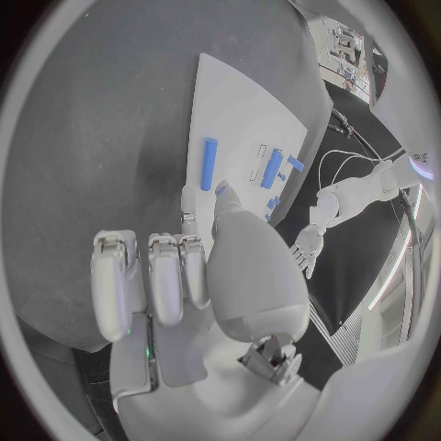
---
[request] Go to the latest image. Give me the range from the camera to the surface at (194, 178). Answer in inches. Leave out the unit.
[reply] 5.9
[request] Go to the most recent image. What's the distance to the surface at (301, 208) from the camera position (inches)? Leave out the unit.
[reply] 32.0
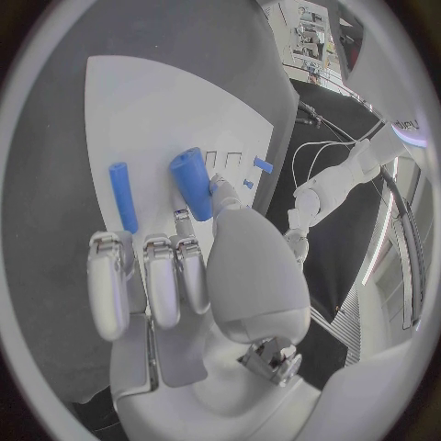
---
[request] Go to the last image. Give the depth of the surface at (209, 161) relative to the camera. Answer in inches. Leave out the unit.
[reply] 6.3
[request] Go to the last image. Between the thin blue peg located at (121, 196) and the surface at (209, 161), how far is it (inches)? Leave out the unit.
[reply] 4.4
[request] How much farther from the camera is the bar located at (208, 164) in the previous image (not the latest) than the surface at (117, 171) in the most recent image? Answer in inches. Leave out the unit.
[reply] 2.5
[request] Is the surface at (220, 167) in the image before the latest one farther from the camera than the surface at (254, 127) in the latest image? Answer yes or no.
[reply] No.
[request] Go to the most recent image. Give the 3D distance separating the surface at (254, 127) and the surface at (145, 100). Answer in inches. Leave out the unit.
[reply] 8.6
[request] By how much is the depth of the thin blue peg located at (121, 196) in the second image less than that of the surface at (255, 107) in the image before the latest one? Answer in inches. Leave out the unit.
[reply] 2.6
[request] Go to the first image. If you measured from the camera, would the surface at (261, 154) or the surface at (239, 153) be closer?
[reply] surface at (239, 153)
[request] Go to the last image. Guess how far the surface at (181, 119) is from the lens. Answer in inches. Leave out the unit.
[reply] 4.2
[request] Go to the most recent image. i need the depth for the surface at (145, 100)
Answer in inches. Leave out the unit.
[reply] 2.9
